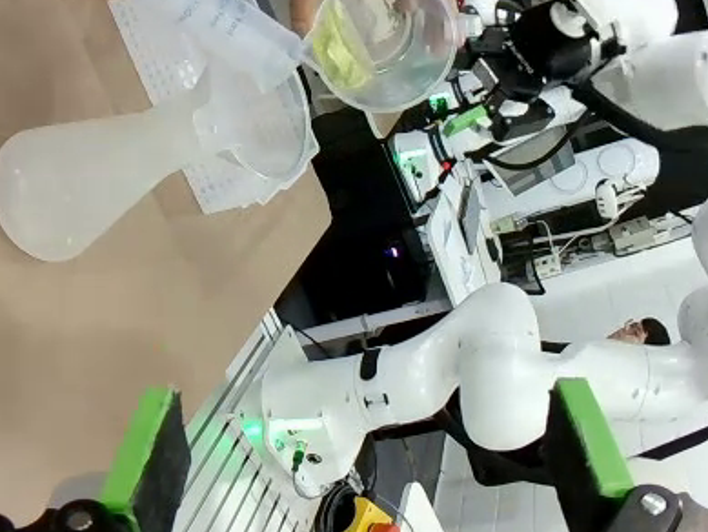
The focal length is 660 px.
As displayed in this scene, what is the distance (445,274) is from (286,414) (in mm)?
1139

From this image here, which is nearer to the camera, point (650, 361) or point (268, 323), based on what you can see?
point (650, 361)

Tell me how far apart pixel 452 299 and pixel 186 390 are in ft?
4.853

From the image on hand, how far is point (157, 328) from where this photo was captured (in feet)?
1.885

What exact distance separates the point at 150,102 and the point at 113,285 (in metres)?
0.217

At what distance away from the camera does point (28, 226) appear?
0.452m

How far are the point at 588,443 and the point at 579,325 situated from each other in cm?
432.6

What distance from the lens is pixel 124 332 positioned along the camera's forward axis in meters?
0.531

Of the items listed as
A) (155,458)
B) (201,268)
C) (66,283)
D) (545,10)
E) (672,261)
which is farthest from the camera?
(672,261)

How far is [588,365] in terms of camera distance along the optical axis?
778mm

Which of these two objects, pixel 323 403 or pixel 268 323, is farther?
pixel 268 323

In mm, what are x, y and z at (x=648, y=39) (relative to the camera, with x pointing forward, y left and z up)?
(638, -322, 243)

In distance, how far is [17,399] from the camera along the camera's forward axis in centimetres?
40.7

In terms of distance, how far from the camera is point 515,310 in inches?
33.27

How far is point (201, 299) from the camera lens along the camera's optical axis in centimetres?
64.7

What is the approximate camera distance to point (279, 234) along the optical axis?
0.837 meters

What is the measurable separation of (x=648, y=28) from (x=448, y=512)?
3.011 metres

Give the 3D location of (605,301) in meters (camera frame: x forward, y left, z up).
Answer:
(4.305, -1.721, -0.261)

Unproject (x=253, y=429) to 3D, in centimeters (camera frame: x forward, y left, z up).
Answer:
(88.4, 13.8, -22.5)

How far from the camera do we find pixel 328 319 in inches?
106.89

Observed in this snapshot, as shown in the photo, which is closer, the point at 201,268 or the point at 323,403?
the point at 201,268

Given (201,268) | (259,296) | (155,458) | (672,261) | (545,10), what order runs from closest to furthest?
(155,458), (545,10), (201,268), (259,296), (672,261)

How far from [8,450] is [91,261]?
0.592 feet
